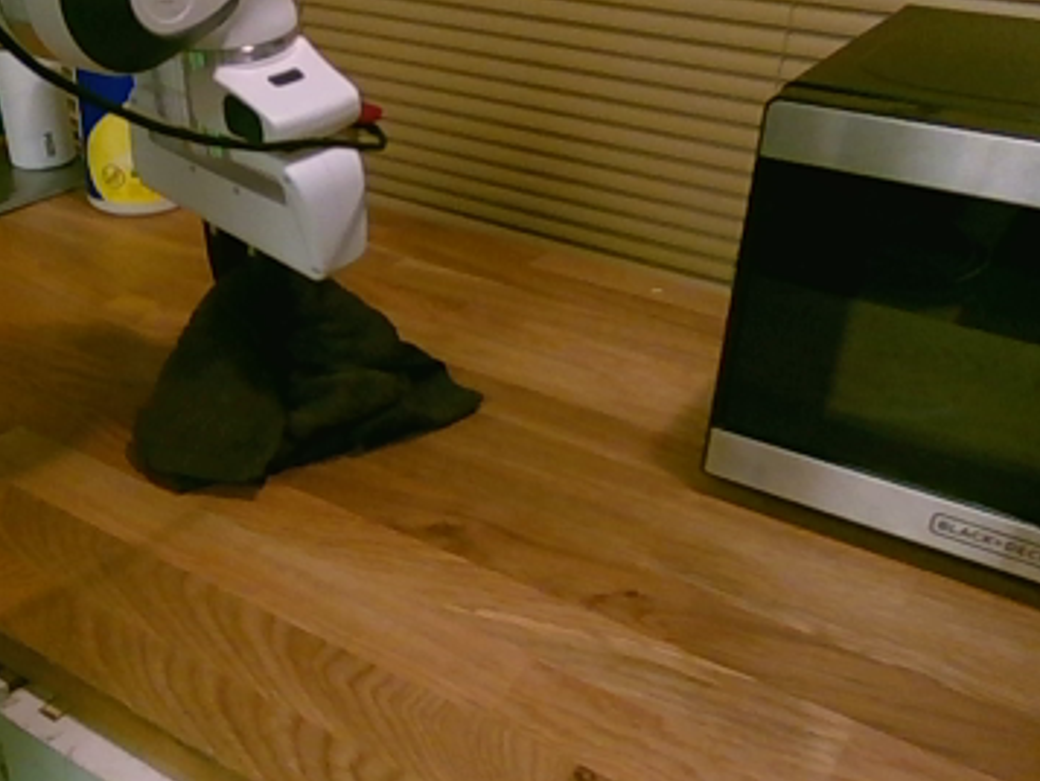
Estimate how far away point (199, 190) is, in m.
0.714
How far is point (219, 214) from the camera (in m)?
0.706
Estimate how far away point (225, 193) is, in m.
0.691
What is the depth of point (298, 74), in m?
0.630
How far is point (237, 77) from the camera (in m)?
0.621
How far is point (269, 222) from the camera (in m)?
0.667
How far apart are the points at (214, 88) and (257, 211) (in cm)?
7.9
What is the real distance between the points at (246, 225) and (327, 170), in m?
0.082
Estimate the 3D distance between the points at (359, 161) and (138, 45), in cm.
14.5
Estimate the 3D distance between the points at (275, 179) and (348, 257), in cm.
6.0
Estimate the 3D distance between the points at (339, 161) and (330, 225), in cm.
3.5
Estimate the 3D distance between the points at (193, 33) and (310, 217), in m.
0.115
